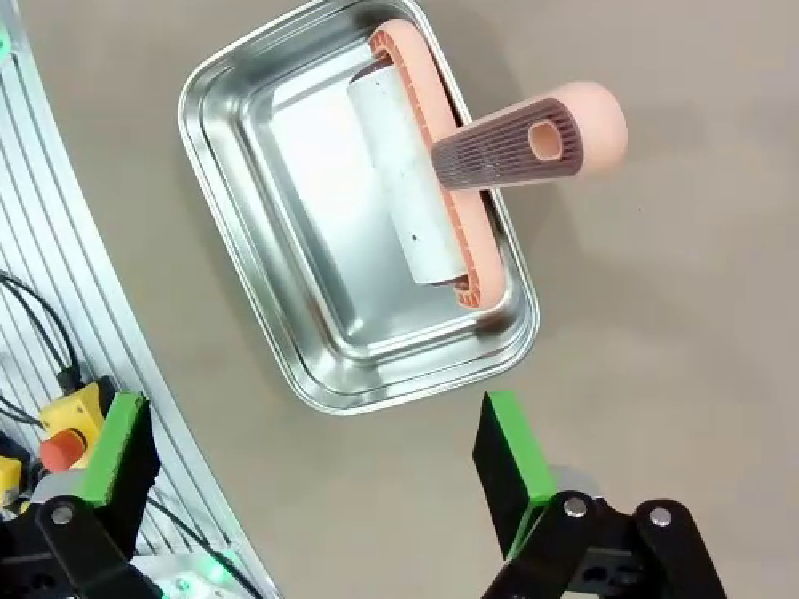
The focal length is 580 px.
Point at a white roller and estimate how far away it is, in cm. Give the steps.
Pixel: (397, 152)
Edges: (371, 72), (443, 282)
Apparent span = sqrt((443 - 371)^2 + (282 - 72)^2) = 222 px
Actual span: about 9.9 cm
Distance = focal length * actual span / apparent span = 580 * 9.9 / 222 = 25.9 cm
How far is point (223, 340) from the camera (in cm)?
35.2
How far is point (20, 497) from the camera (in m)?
0.655
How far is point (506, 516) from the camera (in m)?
0.105
